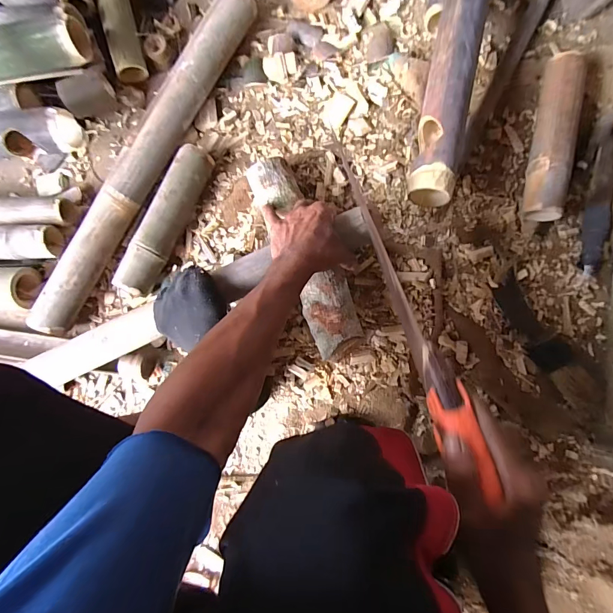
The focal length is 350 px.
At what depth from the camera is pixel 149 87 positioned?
0.66 m

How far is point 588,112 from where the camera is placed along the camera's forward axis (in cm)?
59.2

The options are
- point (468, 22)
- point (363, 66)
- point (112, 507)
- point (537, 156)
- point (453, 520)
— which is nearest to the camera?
point (112, 507)

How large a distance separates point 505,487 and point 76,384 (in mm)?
640

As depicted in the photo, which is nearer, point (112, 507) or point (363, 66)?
point (112, 507)

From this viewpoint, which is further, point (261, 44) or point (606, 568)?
point (261, 44)

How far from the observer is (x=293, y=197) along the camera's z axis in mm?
553

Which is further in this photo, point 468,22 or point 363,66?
point 363,66

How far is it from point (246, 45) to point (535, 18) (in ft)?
1.61

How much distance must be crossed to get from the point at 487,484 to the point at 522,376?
33.0 cm

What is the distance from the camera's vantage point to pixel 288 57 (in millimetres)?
642

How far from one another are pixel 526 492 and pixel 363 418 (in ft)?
1.00

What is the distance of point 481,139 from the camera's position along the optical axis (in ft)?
1.96

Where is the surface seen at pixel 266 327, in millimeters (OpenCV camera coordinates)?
(-41, 22, 363)

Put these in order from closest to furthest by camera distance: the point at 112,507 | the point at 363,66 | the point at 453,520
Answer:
the point at 112,507 → the point at 453,520 → the point at 363,66

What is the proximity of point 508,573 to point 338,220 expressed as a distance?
419 mm

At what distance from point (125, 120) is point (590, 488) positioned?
99.7 cm

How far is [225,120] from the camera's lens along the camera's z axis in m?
0.64

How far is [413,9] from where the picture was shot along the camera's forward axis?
645mm

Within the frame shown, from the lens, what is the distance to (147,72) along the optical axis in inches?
25.68

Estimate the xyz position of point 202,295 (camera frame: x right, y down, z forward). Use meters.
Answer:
(-0.142, -0.014, 0.485)

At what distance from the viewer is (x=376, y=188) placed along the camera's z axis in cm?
61.0

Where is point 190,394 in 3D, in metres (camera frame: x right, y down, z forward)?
(-0.094, 0.072, 0.288)
